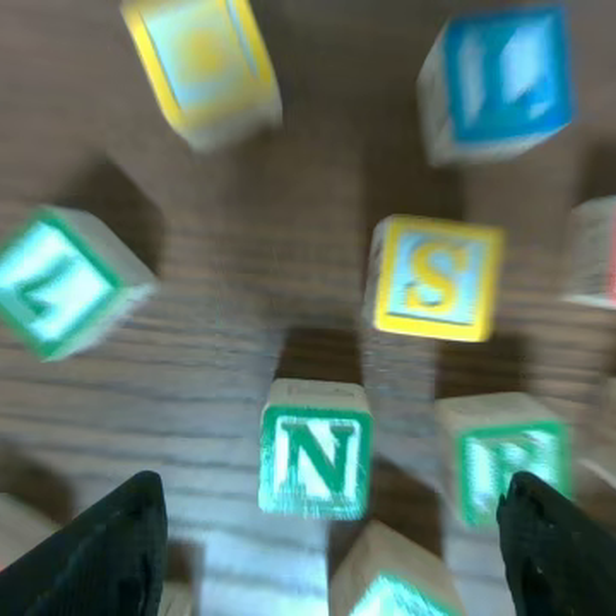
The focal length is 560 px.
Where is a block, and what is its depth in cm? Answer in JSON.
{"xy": [433, 262], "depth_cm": 14.6}
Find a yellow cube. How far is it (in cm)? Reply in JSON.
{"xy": [197, 35], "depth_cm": 13.9}
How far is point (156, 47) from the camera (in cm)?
13.9
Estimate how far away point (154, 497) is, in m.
0.089
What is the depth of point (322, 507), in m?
0.151
